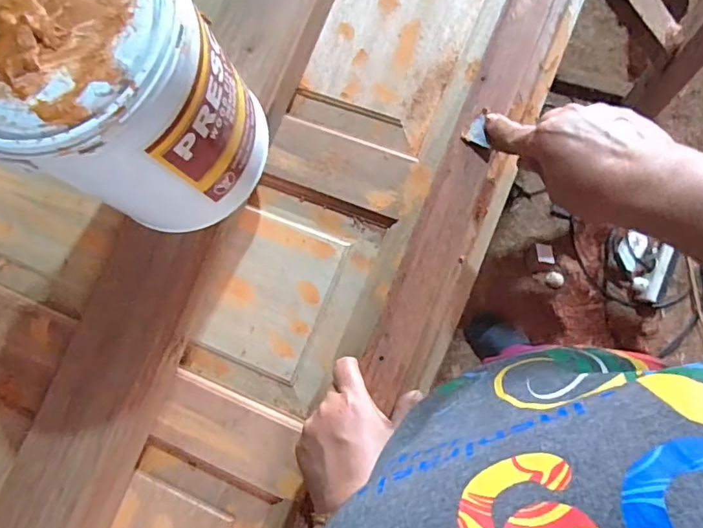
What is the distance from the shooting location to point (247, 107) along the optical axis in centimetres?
47.6

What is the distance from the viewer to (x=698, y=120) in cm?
125.0

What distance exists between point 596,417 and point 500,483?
0.05 metres

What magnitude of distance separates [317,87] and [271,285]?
23.2cm

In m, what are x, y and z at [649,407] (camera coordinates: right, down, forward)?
(0.125, 0.061, 0.214)

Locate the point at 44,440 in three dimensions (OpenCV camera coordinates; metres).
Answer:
(-0.294, 0.170, 0.489)

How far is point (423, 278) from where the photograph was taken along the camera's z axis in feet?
1.39

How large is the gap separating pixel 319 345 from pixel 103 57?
1.058ft

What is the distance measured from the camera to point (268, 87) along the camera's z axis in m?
0.55

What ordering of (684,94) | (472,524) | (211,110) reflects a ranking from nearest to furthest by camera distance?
(472,524) → (211,110) → (684,94)

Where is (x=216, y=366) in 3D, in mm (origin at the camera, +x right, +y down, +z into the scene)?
(-144, 110, 546)

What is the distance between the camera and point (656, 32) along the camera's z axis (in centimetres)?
84.5

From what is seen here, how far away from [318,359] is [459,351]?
743mm

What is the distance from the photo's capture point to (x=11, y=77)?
33.3cm

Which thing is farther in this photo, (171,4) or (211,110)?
(211,110)

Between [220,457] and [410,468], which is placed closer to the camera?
[410,468]

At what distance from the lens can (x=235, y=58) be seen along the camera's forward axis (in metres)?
0.55

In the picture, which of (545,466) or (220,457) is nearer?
(545,466)

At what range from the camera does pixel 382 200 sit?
21.57 inches

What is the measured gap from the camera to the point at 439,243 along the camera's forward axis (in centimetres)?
42.9

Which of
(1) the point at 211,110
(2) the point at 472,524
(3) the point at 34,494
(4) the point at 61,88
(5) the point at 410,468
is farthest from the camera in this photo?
(3) the point at 34,494

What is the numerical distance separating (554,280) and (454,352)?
293mm

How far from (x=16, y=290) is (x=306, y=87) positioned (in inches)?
16.10
